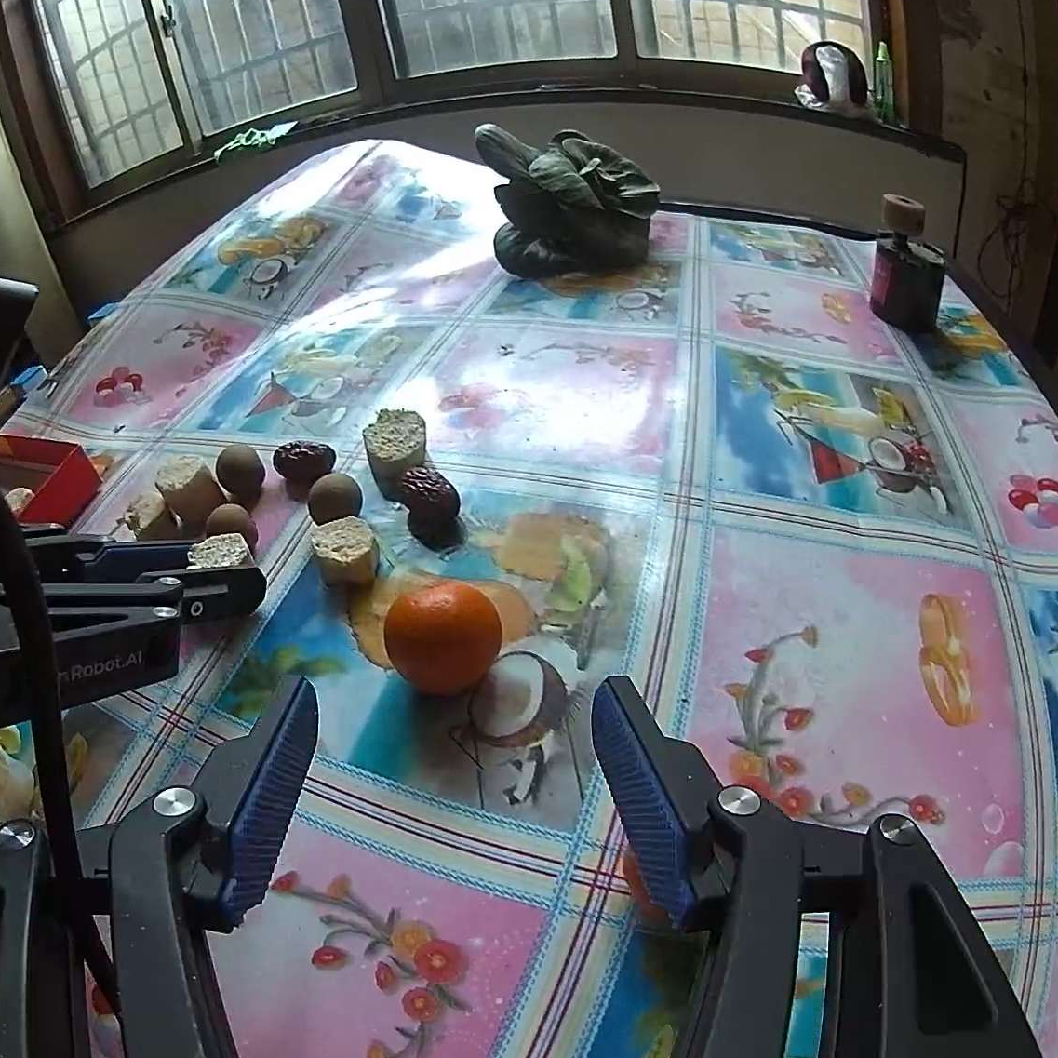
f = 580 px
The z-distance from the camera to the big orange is 6 inches.
